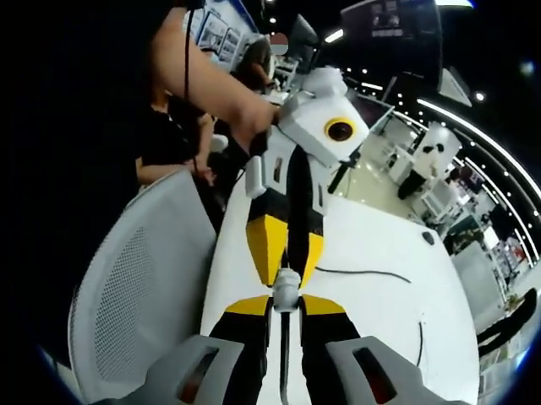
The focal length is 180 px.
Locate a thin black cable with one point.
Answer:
[284,351]

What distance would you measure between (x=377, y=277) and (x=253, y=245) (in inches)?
17.74

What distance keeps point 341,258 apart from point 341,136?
376 mm

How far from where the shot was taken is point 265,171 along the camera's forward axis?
0.13 m

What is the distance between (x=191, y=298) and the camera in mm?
263

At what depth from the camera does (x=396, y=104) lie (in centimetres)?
412.1

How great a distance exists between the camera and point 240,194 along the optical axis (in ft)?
1.60

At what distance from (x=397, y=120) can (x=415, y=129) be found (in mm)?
684

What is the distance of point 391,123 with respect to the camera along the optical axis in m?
4.49

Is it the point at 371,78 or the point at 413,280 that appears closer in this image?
the point at 413,280

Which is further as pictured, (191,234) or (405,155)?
(405,155)

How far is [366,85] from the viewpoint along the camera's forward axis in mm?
3910

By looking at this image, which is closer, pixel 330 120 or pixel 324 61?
pixel 330 120

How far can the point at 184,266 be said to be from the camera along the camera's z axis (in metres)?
0.27

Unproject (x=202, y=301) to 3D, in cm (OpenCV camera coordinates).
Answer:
(-13.9, 16.9, 27.5)

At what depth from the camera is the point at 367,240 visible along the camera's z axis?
525 millimetres

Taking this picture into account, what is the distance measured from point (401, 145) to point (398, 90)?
1789 mm

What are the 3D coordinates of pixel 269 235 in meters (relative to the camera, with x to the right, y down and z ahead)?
(-0.006, 0.018, 0.120)
